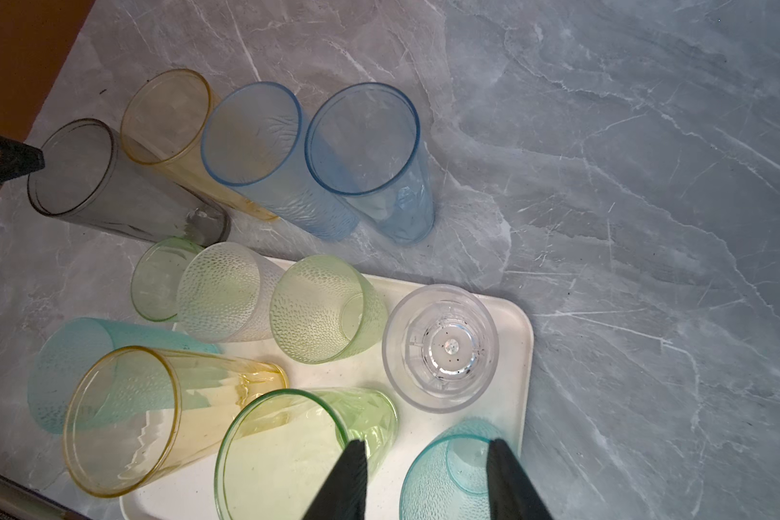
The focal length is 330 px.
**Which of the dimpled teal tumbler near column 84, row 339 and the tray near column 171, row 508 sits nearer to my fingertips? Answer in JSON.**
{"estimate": "dimpled teal tumbler"}

